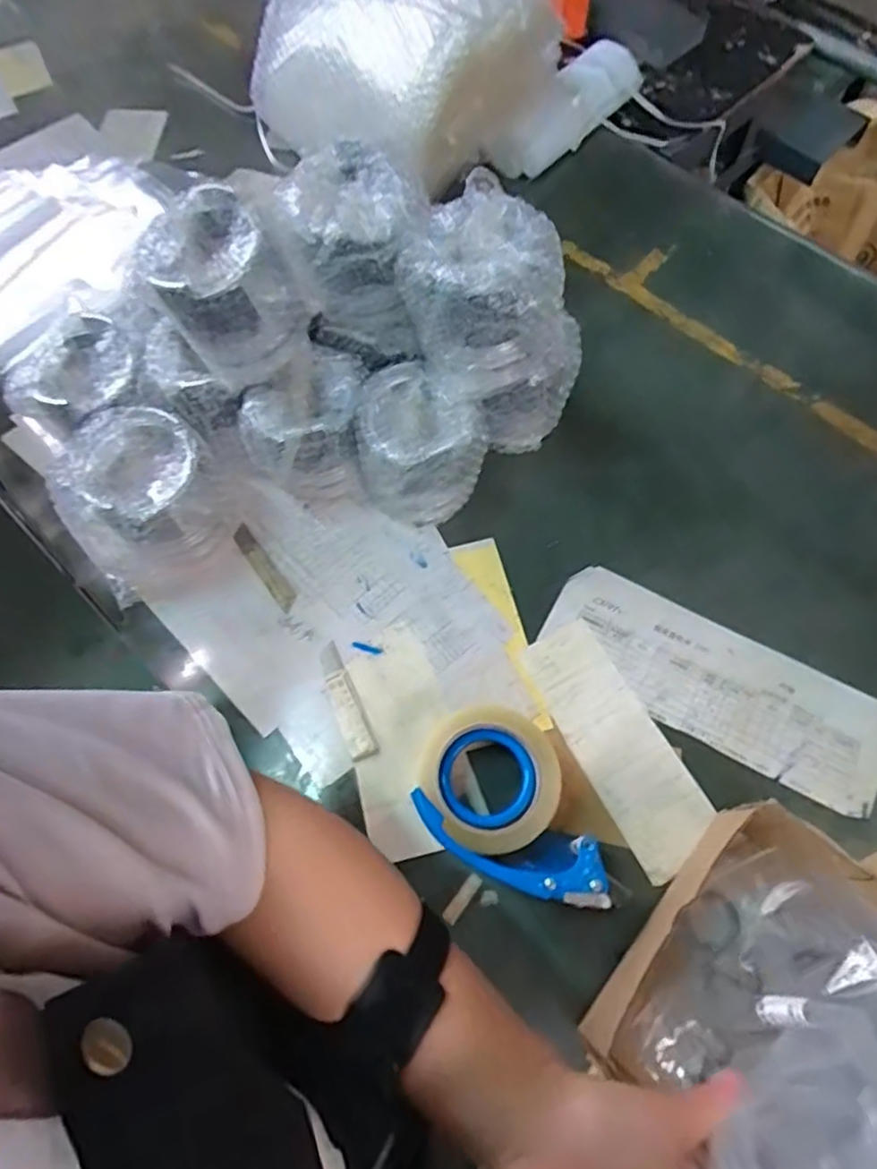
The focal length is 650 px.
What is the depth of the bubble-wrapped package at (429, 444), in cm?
60.7
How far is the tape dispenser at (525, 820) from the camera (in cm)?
50.2
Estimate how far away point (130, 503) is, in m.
0.536
